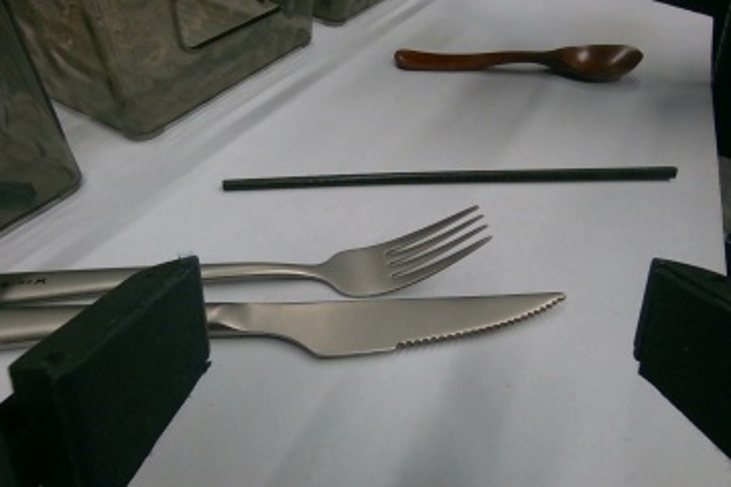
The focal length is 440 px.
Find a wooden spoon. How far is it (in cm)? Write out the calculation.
Position in the image: (597, 61)
Endpoints: (396, 62), (638, 62)
Span in pixels = 638 - 396 = 242 px
Real span ~ 17.2 cm
Distance = focal length * real span / span in pixels = 440 * 17.2 / 242 = 31.3 cm
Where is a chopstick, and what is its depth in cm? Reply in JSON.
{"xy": [654, 173], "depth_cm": 24.1}
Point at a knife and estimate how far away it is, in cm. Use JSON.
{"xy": [338, 329], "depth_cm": 15.3}
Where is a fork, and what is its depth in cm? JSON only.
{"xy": [370, 270], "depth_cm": 17.3}
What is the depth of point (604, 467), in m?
0.14
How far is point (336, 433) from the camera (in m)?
0.13
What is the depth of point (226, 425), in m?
0.13
